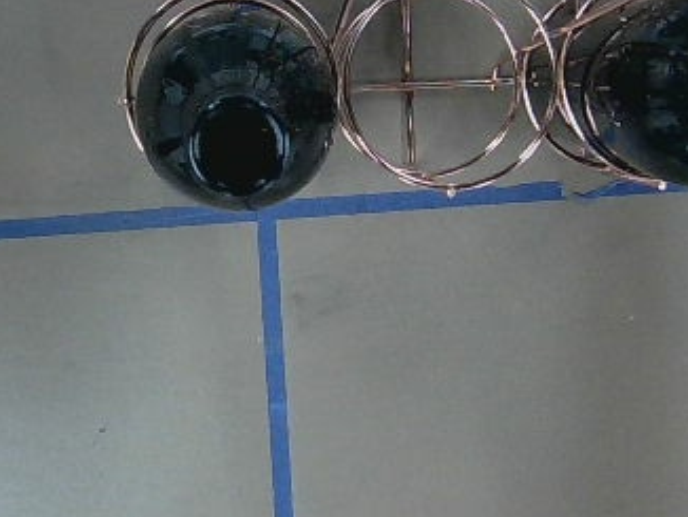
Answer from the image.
**Question:** Need to know the nearer one: pixel (680, 450) or pixel (577, 108).
**Answer:** Pixel (577, 108).

**Question:** Distance of pixel (572, 496) from the lens? (in centimeters)
**Answer:** 54.1 centimeters.

**Question:** If you stretched a string from pixel (319, 309) straight to pixel (81, 121), how long would it be? (in centimeters)
**Answer:** 15.7 centimeters.

**Question:** Depth to pixel (583, 254), please. (in centimeters)
**Answer:** 52.1 centimeters.

**Question:** depth of pixel (81, 121)
(in centimeters)
**Answer:** 48.8 centimeters.

**Question:** Estimate the distance between the camera and pixel (298, 283). (in centimeters)
**Answer:** 51.0 centimeters.

